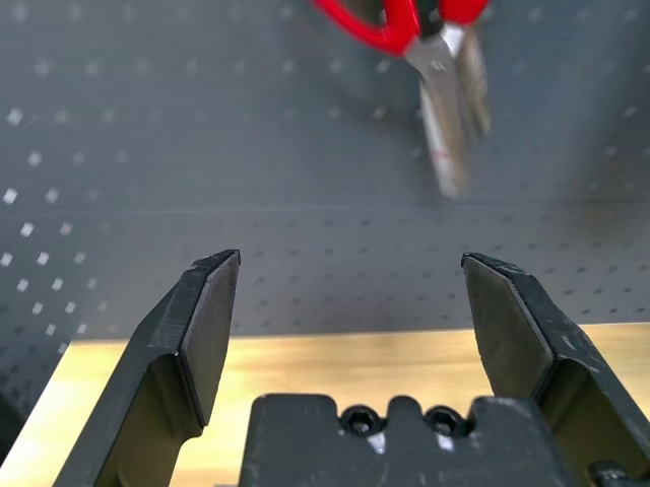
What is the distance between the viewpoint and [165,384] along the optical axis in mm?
79

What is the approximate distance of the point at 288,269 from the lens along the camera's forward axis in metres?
0.282

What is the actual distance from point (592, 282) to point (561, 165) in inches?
4.65

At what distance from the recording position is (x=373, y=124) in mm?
223

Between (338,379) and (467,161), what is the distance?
179 mm

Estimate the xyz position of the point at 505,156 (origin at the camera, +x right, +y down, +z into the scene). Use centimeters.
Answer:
(11.0, -5.3, 24.0)

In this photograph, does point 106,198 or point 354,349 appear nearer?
point 106,198

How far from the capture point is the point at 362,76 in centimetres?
20.7

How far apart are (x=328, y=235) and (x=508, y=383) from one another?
18.0 cm

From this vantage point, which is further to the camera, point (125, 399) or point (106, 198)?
point (106, 198)

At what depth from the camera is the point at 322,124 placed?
221 mm

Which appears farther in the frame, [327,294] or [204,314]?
[327,294]

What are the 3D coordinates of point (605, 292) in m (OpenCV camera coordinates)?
(0.226, 0.039, 0.316)

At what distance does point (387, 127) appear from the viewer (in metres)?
0.224

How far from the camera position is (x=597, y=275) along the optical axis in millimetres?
304

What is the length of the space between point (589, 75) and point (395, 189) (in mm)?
120

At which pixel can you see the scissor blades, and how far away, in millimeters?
(447, 113), 203 millimeters

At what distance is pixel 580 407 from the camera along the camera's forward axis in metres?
0.077
